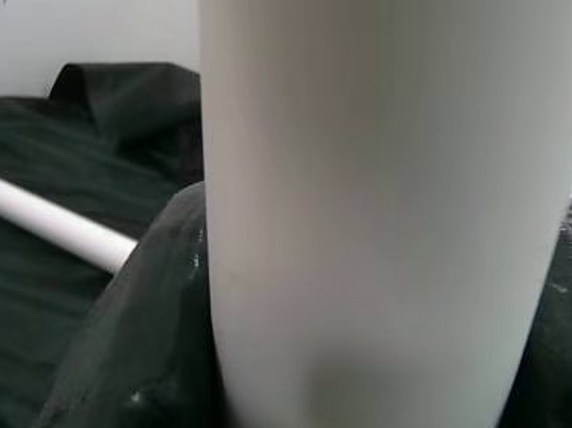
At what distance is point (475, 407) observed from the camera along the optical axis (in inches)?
2.40

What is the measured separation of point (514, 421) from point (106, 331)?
41 mm

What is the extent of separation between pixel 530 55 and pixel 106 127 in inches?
26.63

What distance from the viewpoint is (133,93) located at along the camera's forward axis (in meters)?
0.714

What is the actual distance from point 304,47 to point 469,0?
1.5cm

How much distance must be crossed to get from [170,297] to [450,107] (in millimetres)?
32

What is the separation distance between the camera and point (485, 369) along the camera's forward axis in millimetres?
59

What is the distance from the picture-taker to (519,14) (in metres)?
0.053

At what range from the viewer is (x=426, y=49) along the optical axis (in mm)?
54

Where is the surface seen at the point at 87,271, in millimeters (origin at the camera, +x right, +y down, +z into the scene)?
(-154, 45, 488)

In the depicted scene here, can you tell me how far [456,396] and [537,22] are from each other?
0.035 m

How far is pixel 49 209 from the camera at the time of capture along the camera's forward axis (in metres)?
0.502

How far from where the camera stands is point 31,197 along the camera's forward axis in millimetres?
509

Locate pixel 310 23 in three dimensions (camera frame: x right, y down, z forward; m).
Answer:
(0.002, -0.017, 0.055)

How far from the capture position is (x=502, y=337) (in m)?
0.058

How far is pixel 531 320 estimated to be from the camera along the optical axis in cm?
6.2

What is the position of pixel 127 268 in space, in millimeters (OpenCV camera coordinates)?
(-17, 6, 68)
